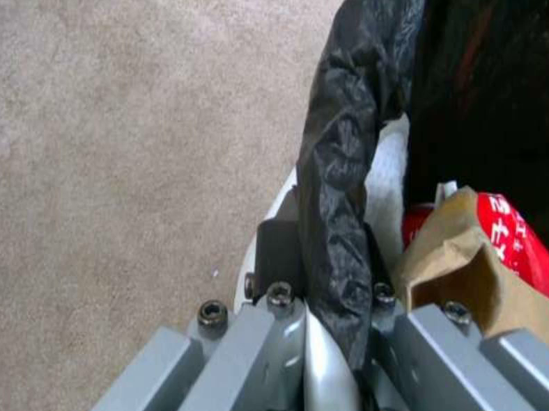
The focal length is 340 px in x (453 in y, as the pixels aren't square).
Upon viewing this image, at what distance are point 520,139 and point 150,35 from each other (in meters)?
0.501

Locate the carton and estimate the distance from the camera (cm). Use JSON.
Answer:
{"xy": [522, 307], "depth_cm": 13.5}

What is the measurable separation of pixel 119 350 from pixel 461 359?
0.373 m

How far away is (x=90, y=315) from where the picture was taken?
36.9 cm

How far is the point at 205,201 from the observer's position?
466 millimetres

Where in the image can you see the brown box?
(473, 291)

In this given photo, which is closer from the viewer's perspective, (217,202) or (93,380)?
(93,380)

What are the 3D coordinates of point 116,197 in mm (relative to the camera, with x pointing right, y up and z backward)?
(-195, 8, -424)

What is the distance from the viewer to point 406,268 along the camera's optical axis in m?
0.135

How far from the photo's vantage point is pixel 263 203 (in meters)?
0.498

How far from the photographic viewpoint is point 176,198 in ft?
1.484

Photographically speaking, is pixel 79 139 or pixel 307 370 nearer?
pixel 307 370

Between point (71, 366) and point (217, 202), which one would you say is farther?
point (217, 202)

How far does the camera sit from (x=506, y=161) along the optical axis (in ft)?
0.687

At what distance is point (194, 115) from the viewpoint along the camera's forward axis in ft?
1.667

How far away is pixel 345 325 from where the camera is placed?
86 mm

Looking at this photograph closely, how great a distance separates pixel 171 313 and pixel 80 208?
0.143 meters

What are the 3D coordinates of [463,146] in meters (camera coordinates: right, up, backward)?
(0.117, 0.028, -0.210)
